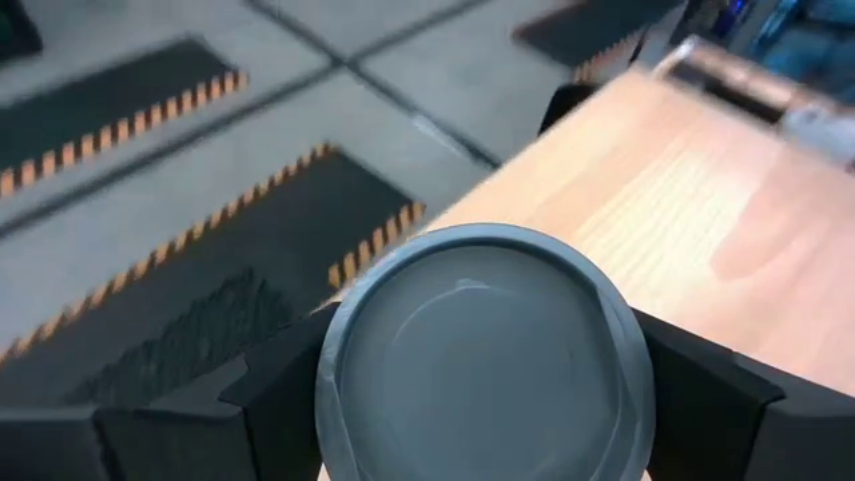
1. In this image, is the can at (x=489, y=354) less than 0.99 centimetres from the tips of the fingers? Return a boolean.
False
